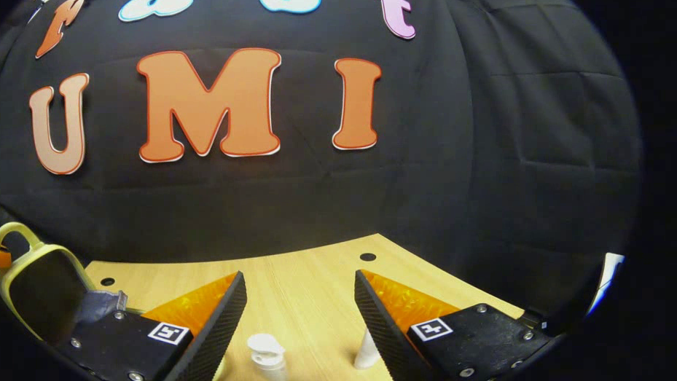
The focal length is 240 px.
Pixel (138,305) sits fourteen inches from the camera.
The z-distance from the camera to pixel (315,6) is eighteen inches.
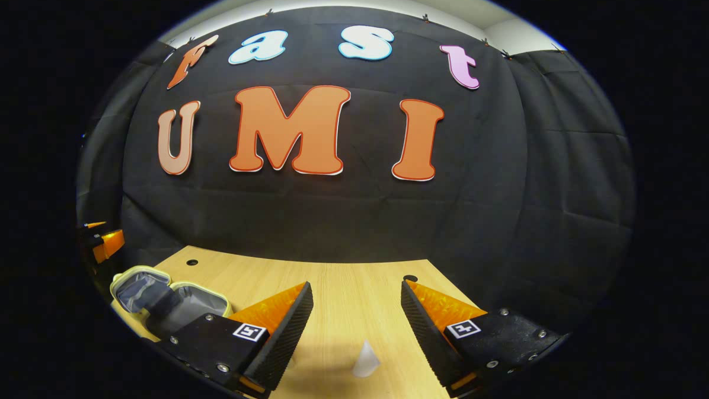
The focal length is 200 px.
Pixel (214,194) sits twenty-one inches from the camera.
The z-distance from the camera to pixel (320,99) is nineteen inches.
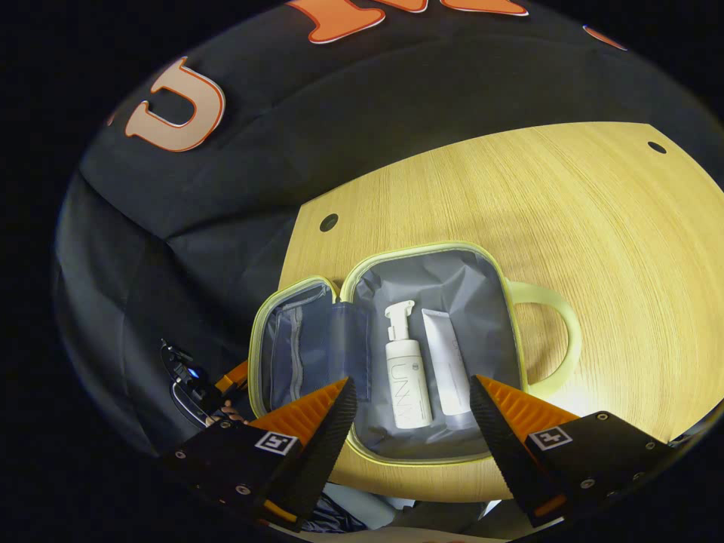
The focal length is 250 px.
Pixel (496,276) sits nine inches from the camera.
The z-distance from the camera to pixel (437,222) is sixteen inches.
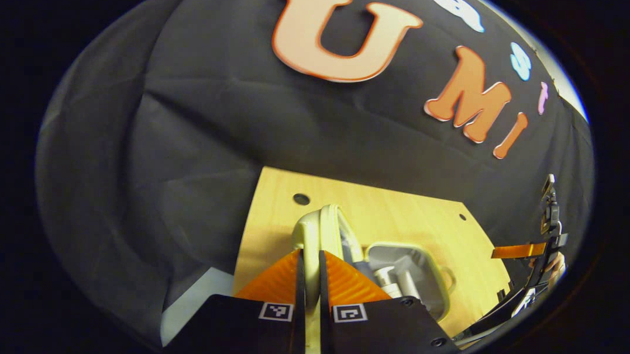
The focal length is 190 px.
Pixel (365,155) sits twenty-five inches from the camera.
The z-distance from the camera to pixel (429,241) is twenty-three inches.
